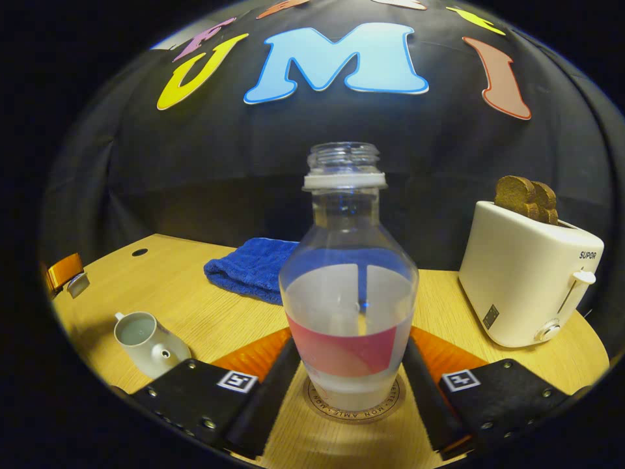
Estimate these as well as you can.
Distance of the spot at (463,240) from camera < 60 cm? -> yes
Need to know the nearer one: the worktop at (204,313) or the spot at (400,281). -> spot at (400,281)
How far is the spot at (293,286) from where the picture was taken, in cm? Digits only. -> 8.4
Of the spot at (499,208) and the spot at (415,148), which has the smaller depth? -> spot at (499,208)
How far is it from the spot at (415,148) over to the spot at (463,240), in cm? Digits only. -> 21.1
